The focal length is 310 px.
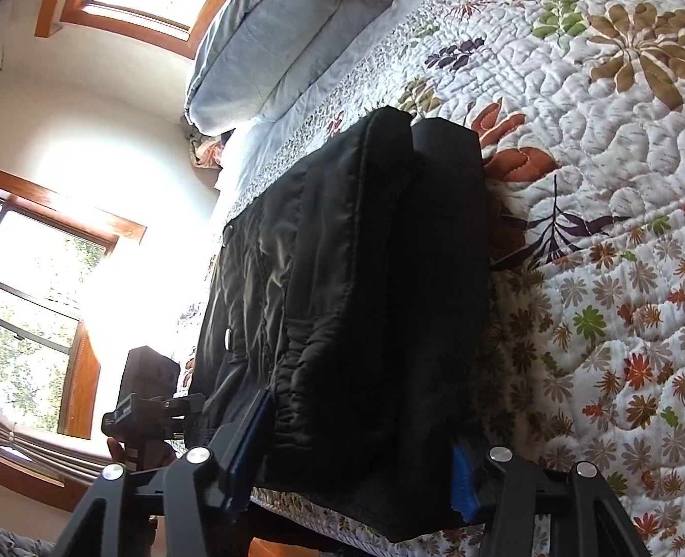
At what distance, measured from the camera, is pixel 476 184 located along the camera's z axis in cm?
13.4

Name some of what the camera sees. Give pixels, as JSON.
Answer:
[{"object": "quilt", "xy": [627, 223]}]

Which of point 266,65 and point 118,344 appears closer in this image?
point 266,65

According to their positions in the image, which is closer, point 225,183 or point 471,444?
point 471,444

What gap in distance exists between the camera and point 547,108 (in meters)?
0.14

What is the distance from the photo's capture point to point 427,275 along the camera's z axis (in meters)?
0.11

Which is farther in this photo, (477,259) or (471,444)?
(477,259)

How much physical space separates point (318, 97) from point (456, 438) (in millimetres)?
852

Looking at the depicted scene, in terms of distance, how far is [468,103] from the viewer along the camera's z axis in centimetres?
20.9

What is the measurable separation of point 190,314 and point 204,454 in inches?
35.47

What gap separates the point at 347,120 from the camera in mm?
470

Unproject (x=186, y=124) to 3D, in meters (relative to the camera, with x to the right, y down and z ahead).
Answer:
(-1.191, -1.221, 1.975)

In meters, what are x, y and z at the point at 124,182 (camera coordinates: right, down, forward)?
(-1.413, -0.670, 1.598)

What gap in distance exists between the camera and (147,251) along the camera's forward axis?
1.60 m

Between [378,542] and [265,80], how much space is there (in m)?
1.09

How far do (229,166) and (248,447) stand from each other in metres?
1.40

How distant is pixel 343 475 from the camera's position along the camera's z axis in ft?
0.32

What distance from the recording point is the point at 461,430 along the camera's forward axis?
85 mm
